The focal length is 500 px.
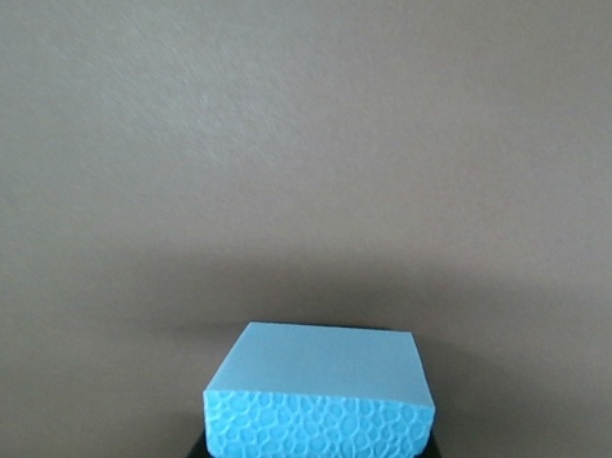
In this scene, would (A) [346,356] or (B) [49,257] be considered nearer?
(A) [346,356]

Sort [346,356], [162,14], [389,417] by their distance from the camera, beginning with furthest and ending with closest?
1. [162,14]
2. [346,356]
3. [389,417]

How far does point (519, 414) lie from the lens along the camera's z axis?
0.193 meters

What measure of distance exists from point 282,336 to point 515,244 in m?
0.096

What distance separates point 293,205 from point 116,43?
80 millimetres

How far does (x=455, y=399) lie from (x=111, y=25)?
184 mm

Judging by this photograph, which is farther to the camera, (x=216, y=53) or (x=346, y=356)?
(x=216, y=53)

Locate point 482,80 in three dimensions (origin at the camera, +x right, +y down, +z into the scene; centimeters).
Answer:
(6.5, -5.4, 18.0)

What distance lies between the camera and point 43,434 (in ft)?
0.611

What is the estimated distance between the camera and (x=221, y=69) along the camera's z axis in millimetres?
177

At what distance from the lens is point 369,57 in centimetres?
17.8

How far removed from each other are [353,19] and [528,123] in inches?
2.94

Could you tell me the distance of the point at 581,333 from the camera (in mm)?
191

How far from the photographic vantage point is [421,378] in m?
0.137

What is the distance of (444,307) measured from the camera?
188 millimetres

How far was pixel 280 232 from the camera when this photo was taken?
0.599 feet

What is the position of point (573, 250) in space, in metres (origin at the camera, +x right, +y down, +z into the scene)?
(0.105, 0.009, 0.187)

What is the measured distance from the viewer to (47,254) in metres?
0.180

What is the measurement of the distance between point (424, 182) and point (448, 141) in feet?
0.058

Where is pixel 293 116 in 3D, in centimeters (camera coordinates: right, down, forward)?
(-0.4, -3.9, 17.9)

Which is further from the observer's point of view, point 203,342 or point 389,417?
point 203,342

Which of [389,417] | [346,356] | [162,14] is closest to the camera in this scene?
[389,417]

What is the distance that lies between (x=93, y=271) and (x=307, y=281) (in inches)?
2.96
